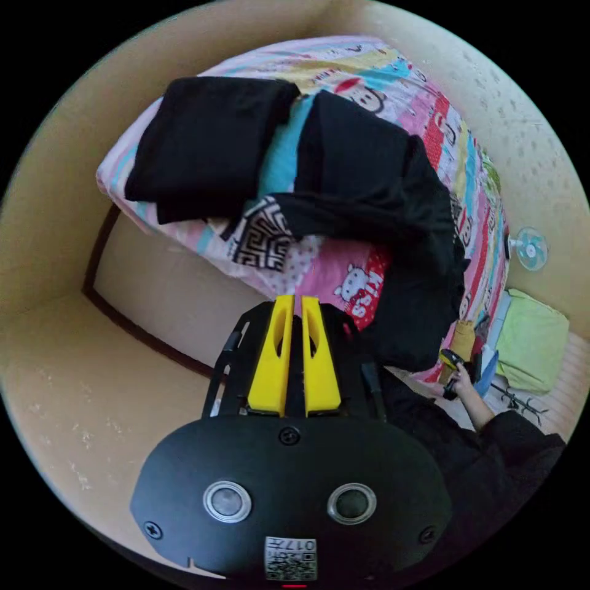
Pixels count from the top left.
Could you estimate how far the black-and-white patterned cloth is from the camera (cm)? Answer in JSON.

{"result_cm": 30.6}

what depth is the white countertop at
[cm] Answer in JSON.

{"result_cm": null}

